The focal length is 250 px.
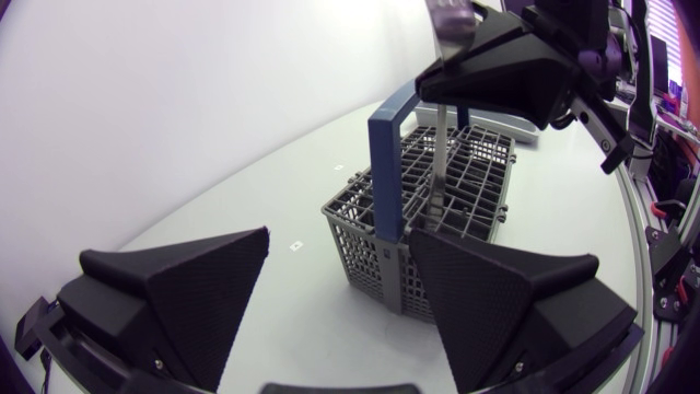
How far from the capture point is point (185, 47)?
47.0 centimetres

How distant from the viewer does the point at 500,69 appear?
89 millimetres

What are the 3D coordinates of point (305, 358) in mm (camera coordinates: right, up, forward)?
(-35, -185, 206)

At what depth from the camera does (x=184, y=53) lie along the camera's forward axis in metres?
0.473

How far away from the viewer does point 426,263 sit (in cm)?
9.0

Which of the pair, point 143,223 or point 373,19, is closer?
point 143,223

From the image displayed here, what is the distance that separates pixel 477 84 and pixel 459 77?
13 millimetres

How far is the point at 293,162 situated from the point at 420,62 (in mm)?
1022

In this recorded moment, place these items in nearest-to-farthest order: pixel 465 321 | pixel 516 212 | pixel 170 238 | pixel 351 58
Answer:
pixel 465 321 < pixel 516 212 < pixel 170 238 < pixel 351 58

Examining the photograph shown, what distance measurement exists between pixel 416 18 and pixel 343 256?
136.2cm

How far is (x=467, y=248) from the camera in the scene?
6.3 cm

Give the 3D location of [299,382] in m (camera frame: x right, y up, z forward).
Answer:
(-0.040, -0.200, 0.181)

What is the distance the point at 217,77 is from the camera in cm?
55.9

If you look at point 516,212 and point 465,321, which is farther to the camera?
point 516,212

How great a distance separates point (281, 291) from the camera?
0.290 meters

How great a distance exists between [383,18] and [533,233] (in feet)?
3.462

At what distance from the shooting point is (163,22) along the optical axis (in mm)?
401

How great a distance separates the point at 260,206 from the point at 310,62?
0.521 meters

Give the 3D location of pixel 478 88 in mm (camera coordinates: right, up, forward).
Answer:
(68, 44, 102)

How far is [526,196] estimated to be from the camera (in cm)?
32.8

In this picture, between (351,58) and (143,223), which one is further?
(351,58)

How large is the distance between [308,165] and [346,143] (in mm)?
128

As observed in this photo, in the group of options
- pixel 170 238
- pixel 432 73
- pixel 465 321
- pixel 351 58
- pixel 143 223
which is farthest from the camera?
pixel 351 58
